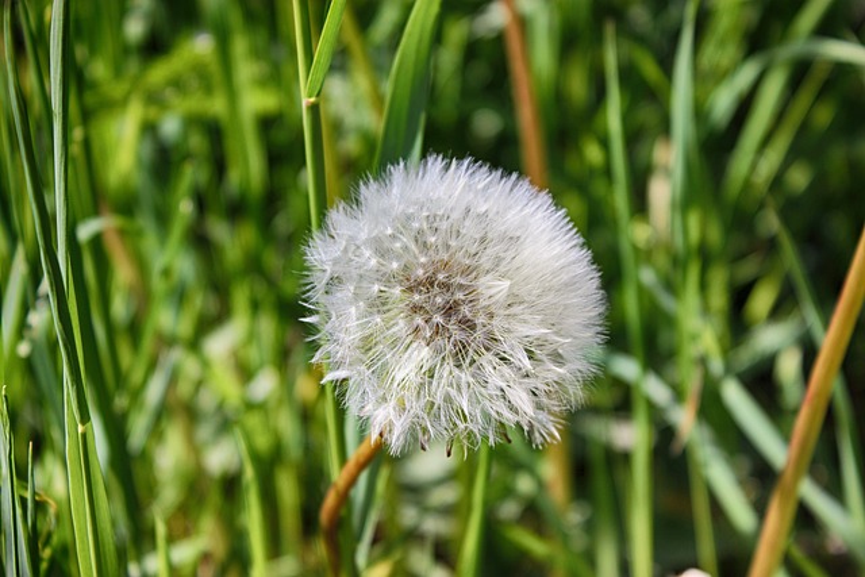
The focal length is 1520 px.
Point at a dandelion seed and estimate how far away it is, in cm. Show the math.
Pixel: (454, 307)
Edge pixels: (327, 215), (581, 396)
Apparent size = sqrt((581 - 327)^2 + (396 - 215)^2) = 312 px
Real size ≈ 4.6 cm
Distance = focal length * real size / apparent size = 1520 * 4.6 / 312 = 22.4 cm
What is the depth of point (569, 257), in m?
0.22
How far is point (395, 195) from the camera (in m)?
0.23
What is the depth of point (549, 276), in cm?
22.0
